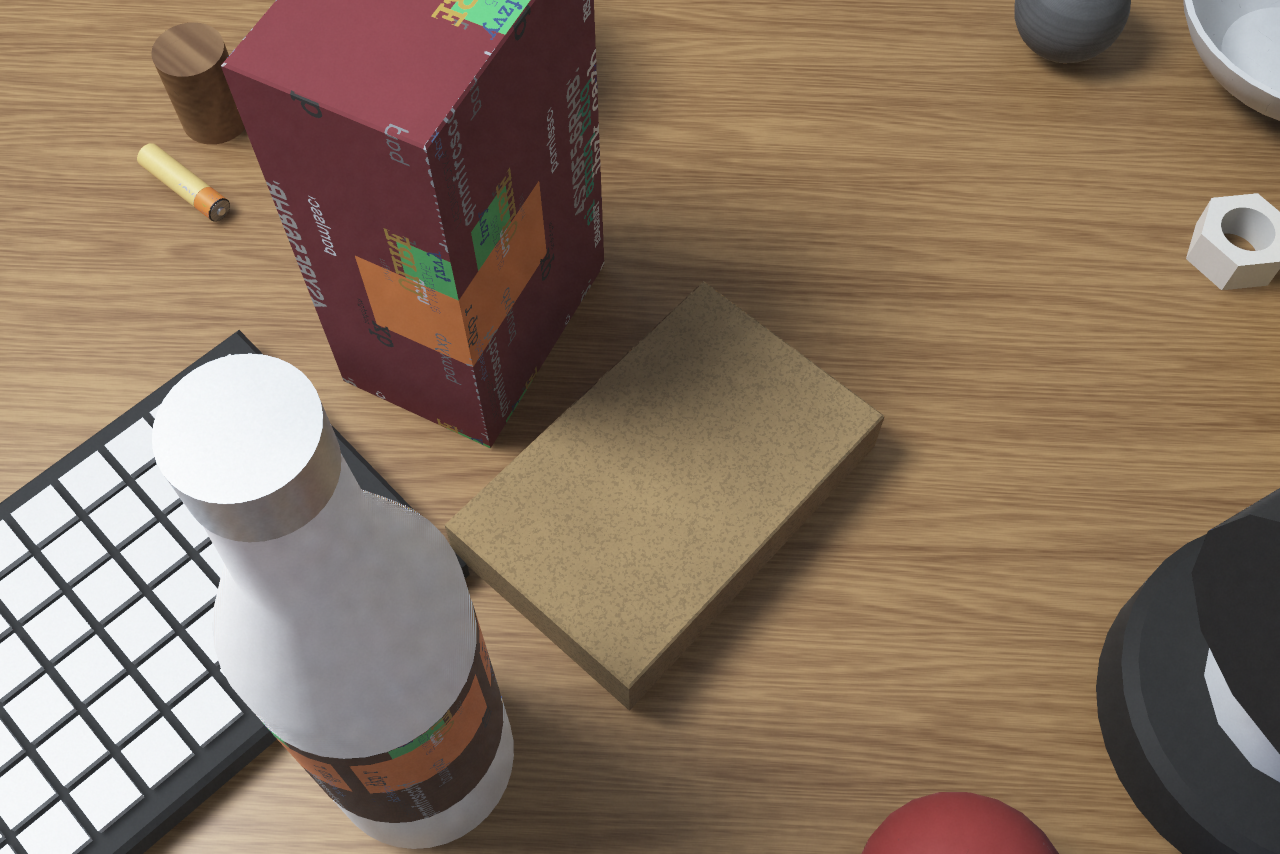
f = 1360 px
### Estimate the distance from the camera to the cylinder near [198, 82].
About 53.1 cm.

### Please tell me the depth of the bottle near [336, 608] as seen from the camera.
About 28.3 cm.

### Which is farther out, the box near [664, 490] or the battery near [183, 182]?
The battery.

